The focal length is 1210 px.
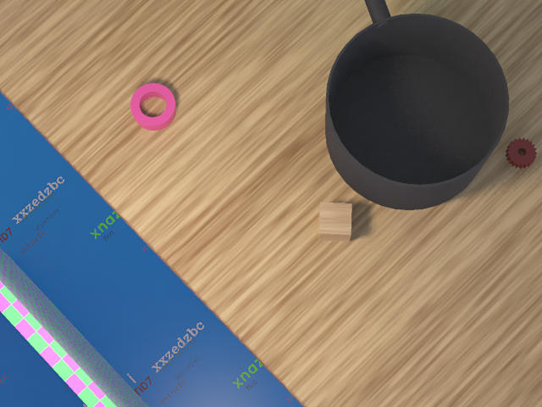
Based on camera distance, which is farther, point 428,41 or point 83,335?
point 83,335

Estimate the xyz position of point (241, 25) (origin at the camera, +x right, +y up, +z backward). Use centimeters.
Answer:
(-3.5, 21.5, -146.5)

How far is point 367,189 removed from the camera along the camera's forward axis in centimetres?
136.9

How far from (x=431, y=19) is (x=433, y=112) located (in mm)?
128

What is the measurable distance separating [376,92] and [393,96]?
0.02 meters

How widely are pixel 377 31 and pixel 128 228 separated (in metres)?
1.05

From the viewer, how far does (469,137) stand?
4.670 ft

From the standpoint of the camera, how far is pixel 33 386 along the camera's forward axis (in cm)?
223.2

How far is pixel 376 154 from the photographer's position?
4.657 ft

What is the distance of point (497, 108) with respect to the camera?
1364 millimetres

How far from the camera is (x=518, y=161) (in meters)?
1.41

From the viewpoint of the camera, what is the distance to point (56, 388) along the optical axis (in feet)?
7.32

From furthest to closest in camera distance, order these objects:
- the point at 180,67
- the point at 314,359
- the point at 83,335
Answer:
the point at 83,335, the point at 180,67, the point at 314,359

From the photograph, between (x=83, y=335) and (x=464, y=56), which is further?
(x=83, y=335)

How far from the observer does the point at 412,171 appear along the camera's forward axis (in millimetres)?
1414

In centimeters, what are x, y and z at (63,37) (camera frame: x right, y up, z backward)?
(-25.1, 20.0, -146.4)

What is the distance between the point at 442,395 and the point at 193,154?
40.0 centimetres

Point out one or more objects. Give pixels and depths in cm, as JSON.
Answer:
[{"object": "pot", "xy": [413, 108], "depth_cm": 143.3}]
